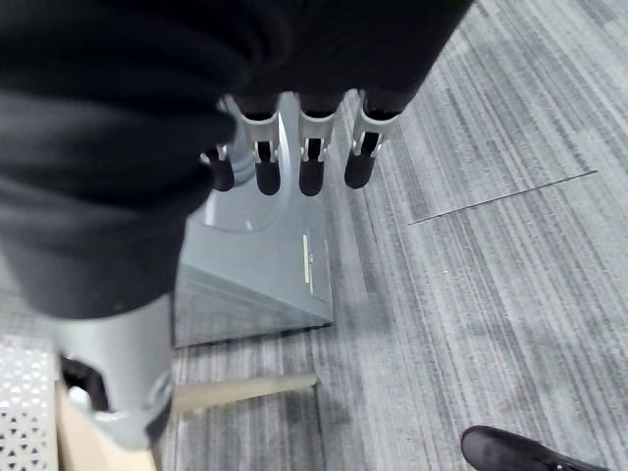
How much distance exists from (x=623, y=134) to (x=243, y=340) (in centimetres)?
82.2

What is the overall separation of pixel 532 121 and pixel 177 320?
74.5 centimetres

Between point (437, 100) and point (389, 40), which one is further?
point (437, 100)

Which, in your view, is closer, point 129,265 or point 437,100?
point 129,265

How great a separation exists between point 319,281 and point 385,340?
16.7cm

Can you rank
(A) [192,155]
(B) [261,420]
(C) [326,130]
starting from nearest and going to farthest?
(A) [192,155], (C) [326,130], (B) [261,420]

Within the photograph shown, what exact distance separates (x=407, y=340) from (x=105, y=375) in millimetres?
560

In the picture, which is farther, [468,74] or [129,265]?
[468,74]

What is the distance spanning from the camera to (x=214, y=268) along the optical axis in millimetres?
329

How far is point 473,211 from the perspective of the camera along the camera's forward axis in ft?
1.90

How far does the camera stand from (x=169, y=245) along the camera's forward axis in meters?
0.07

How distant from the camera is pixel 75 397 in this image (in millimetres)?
76

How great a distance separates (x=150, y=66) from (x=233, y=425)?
76.1 centimetres

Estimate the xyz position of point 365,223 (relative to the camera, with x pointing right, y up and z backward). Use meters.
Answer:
(0.128, 0.066, -0.671)

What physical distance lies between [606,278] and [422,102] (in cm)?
48.4

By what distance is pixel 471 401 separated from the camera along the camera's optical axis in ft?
1.64

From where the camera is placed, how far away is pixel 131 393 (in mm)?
78

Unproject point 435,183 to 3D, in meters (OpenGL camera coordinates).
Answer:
(0.261, 0.143, -0.627)

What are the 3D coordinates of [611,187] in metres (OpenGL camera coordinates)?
(0.494, 0.106, -0.495)

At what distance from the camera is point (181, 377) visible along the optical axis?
2.626 ft

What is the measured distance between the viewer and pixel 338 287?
65.4 centimetres

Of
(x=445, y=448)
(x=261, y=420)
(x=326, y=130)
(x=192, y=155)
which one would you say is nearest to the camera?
(x=192, y=155)

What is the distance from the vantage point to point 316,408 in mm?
602
